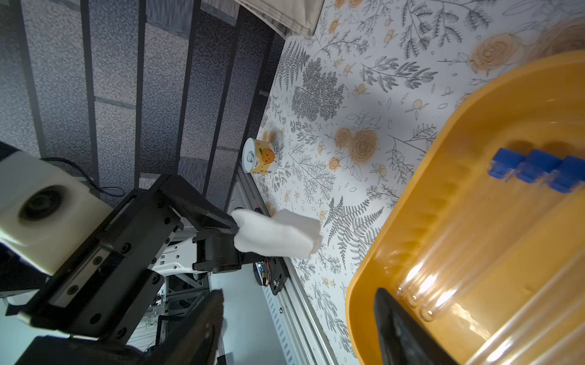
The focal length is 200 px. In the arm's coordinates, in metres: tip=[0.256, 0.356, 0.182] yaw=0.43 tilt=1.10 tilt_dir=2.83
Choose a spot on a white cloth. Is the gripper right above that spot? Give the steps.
White cloth: pixel (285, 234)
Spot straight below the gripper: (445, 263)
Error right in the image ≈ -0.051 m
Error up in the image ≈ 0.025 m
Image right, in the arm's axes = (cos(yaw), sin(yaw)) = (cos(0.43), sin(0.43)) = (0.909, 0.417)
Image up, in the arm's axes = (-sin(yaw), cos(yaw)) = (-0.417, 0.909)
Move = error right * image right + error up * image up = -0.051 * (0.909, 0.417) + 0.025 * (-0.417, 0.909) = (-0.057, 0.001) m
New position = tip + move = (0.256, 0.356) + (-0.057, 0.001) = (0.199, 0.357) m
Distance to move = sqrt((-0.057)^2 + 0.001^2) = 0.057 m
Lined up (within 0.02 m)? 0.057 >= 0.02, so no
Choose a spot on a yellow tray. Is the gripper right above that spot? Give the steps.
Yellow tray: pixel (525, 113)
Spot straight below the gripper: (445, 263)
Error right in the image ≈ 0.066 m
Error up in the image ≈ 0.104 m
Image right, in the arm's axes = (cos(yaw), sin(yaw)) = (cos(0.43), sin(0.43)) = (0.909, 0.417)
Image up, in the arm's axes = (-sin(yaw), cos(yaw)) = (-0.417, 0.909)
Move = error right * image right + error up * image up = 0.066 * (0.909, 0.417) + 0.104 * (-0.417, 0.909) = (0.017, 0.122) m
New position = tip + move = (0.256, 0.356) + (0.017, 0.122) = (0.273, 0.478) m
Distance to move = sqrt(0.017^2 + 0.122^2) = 0.123 m
Lined up (within 0.02 m)? 0.123 >= 0.02, so no
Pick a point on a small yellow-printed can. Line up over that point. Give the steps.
Small yellow-printed can: pixel (260, 160)
Spot straight below the gripper: (445, 263)
Error right in the image ≈ -0.313 m
Error up in the image ≈ 0.159 m
Image right, in the arm's axes = (cos(yaw), sin(yaw)) = (cos(0.43), sin(0.43)) = (0.909, 0.417)
Image up, in the arm's axes = (-sin(yaw), cos(yaw)) = (-0.417, 0.909)
Move = error right * image right + error up * image up = -0.313 * (0.909, 0.417) + 0.159 * (-0.417, 0.909) = (-0.351, 0.014) m
New position = tip + move = (0.256, 0.356) + (-0.351, 0.014) = (-0.095, 0.370) m
Distance to move = sqrt((-0.351)^2 + 0.014^2) = 0.351 m
Lined up before the move (within 0.02 m)? 0.351 >= 0.02, so no
